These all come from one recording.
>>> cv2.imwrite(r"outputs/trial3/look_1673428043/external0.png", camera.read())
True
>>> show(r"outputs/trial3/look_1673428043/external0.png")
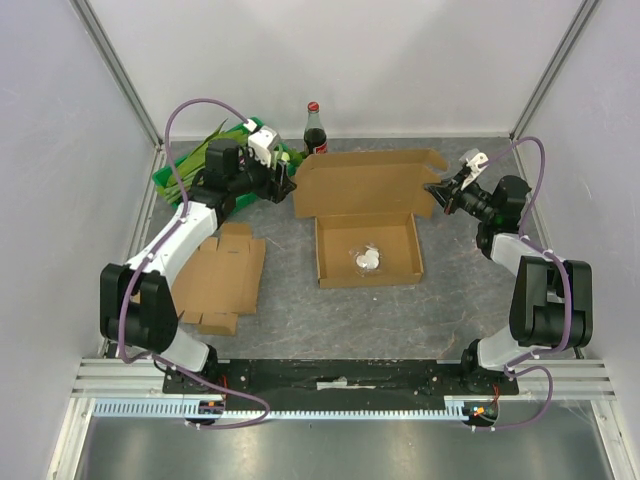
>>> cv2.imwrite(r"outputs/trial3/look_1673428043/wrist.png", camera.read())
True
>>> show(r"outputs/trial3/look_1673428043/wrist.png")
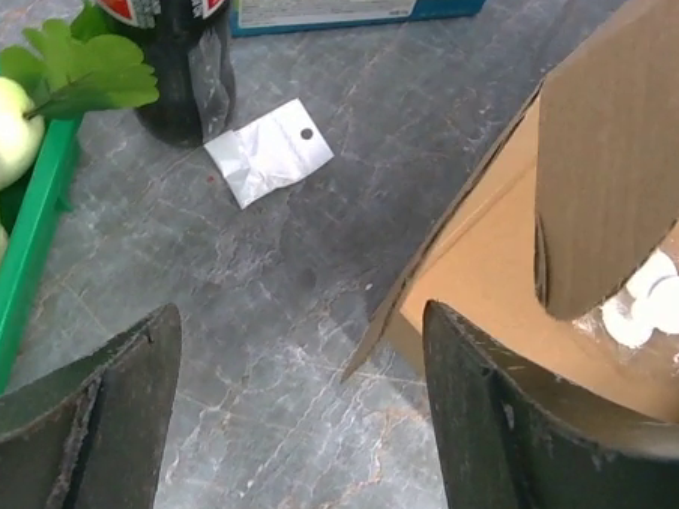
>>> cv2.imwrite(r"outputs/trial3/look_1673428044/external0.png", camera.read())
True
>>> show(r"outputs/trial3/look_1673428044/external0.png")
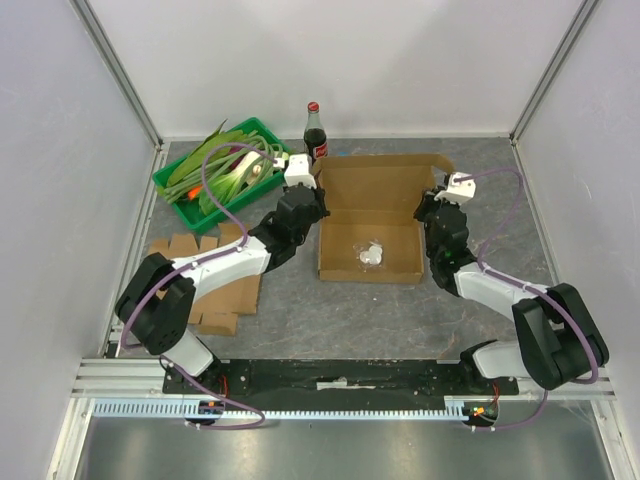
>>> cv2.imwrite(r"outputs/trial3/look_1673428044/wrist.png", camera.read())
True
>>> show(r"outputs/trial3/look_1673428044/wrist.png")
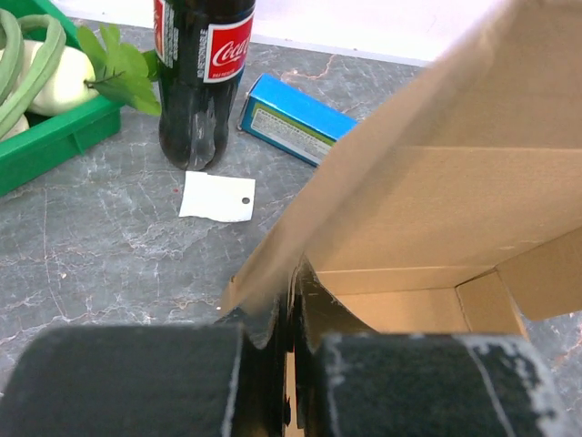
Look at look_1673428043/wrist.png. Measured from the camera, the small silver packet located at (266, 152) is 37 centimeters away.
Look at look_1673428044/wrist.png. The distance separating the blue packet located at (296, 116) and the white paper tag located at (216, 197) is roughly 11 centimeters.
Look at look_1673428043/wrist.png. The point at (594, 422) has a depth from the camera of 8 centimeters.
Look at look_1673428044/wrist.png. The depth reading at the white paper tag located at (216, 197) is 34 centimeters.
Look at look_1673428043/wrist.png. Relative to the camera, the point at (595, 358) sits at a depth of 37 centimeters.
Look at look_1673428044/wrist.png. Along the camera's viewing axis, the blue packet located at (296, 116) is 35 centimeters out.
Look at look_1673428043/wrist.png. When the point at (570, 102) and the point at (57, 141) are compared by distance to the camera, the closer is the point at (570, 102).
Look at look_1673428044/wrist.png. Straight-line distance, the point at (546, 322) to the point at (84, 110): 52 centimeters.
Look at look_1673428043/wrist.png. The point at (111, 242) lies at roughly 34 centimeters from the camera.
